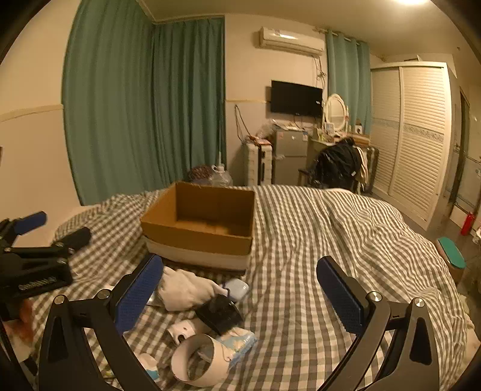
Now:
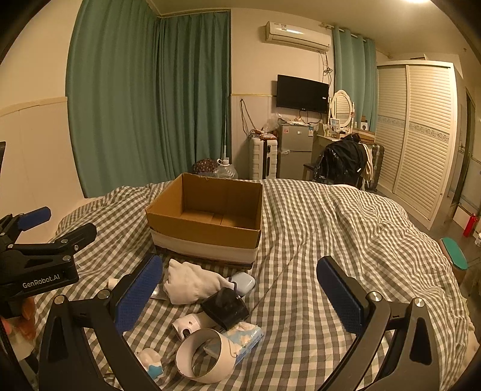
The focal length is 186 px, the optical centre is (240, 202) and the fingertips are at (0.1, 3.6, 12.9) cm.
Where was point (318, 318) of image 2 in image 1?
[311, 323]
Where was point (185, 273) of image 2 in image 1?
[180, 280]
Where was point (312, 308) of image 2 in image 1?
[305, 313]
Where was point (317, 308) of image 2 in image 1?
[309, 313]
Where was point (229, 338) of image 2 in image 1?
[222, 343]
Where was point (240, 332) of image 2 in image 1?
[234, 337]
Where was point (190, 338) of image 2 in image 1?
[185, 343]
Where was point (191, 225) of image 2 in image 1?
[185, 233]
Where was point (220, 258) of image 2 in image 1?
[214, 265]
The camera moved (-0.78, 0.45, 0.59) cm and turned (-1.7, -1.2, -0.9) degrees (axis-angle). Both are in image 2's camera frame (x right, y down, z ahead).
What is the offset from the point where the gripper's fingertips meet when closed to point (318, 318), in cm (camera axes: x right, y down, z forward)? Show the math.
Same point in image 1: (311, 323)
Lens distortion: too large to triangulate
Depth ≈ 21.9 cm
Right of the camera ≈ 11.7 cm
Down from the camera ≈ 17.4 cm
Offset = (right, down, depth) − fingertips = (11.7, 17.4, 21.9) − (0.1, 3.6, 12.9) = (11.6, 13.8, 9.0) cm
Is that point where the fingertips would close? no
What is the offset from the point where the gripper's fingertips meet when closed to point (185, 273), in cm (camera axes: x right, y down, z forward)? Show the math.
Same point in image 1: (180, 280)
Lens distortion: too large to triangulate
Depth ≈ 28.0 cm
Right of the camera ≈ -9.0 cm
Down from the camera ≈ 11.8 cm
Offset = (right, down, depth) − fingertips = (-9.0, 11.8, 28.0) − (0.1, 3.6, 12.9) = (-9.1, 8.2, 15.1) cm
Is that point where the fingertips would close? no
